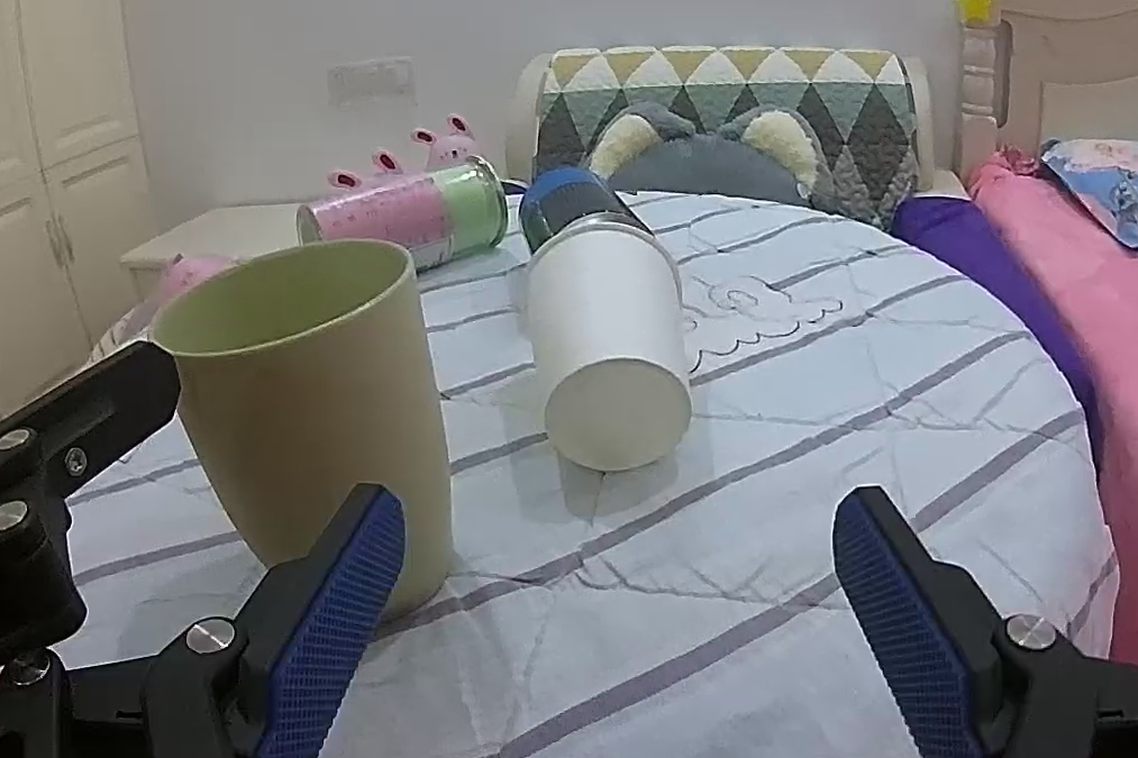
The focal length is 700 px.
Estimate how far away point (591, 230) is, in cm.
29.2
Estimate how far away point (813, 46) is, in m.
1.18
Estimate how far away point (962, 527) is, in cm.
20.1
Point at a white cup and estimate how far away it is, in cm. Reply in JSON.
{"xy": [606, 314], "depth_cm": 24.7}
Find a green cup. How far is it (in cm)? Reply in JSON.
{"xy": [300, 350], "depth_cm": 14.2}
